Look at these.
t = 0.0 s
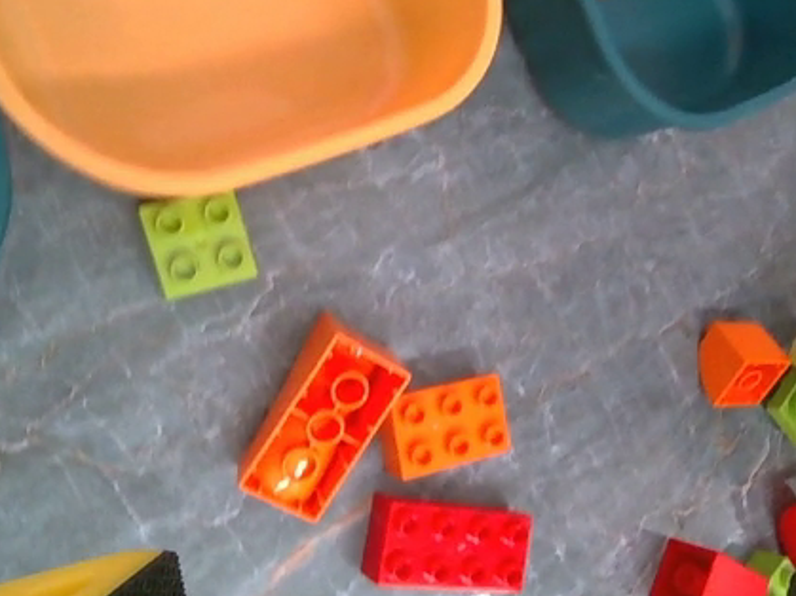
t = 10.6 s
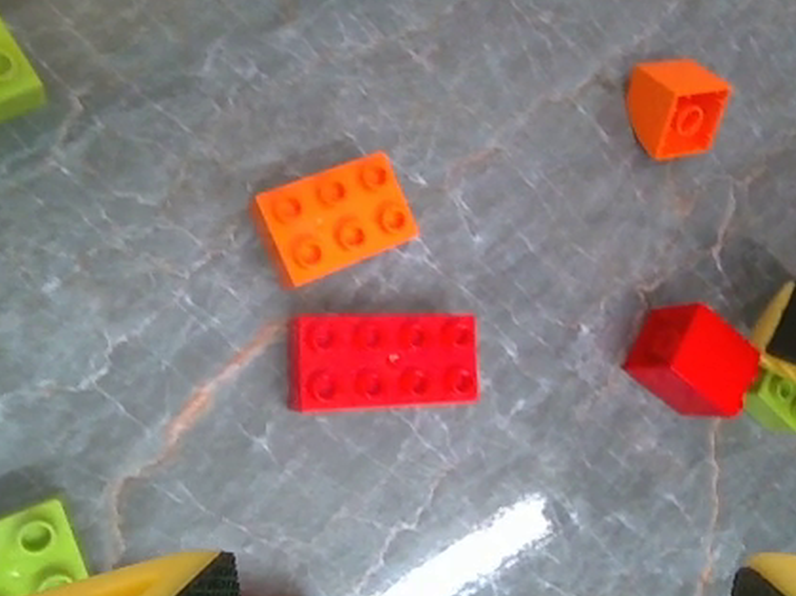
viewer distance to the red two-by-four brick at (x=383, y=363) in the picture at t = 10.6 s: 253 millimetres
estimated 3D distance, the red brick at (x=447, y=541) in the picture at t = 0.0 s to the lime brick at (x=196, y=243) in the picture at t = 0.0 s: 144 millimetres
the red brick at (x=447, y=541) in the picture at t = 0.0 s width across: 32 millimetres
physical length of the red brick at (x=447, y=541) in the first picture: 66 millimetres
